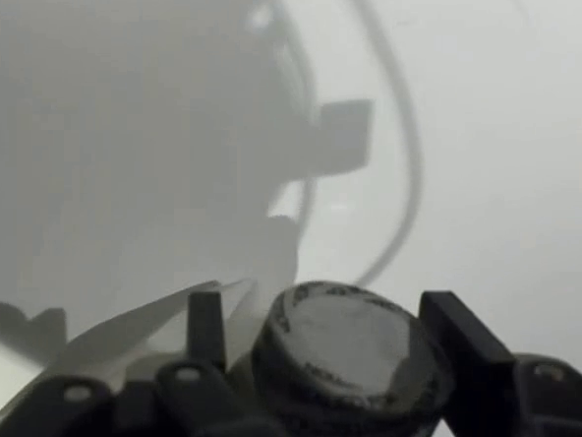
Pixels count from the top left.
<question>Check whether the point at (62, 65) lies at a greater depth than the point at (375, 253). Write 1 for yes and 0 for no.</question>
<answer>0</answer>
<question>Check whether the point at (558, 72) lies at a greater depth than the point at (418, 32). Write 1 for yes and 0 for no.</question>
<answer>1</answer>
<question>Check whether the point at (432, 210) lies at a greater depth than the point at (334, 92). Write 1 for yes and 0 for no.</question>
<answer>1</answer>
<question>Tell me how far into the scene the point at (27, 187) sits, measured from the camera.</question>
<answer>10.5 inches</answer>
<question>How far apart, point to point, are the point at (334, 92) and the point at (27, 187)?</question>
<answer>5.8 inches</answer>
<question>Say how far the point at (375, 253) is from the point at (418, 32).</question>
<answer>4.3 inches</answer>
